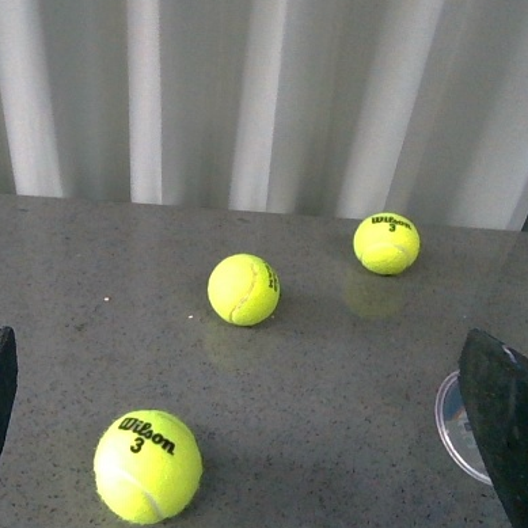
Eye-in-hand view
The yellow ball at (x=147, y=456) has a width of 6.4 centimeters.
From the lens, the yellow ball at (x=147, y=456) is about 32.1 centimeters away.
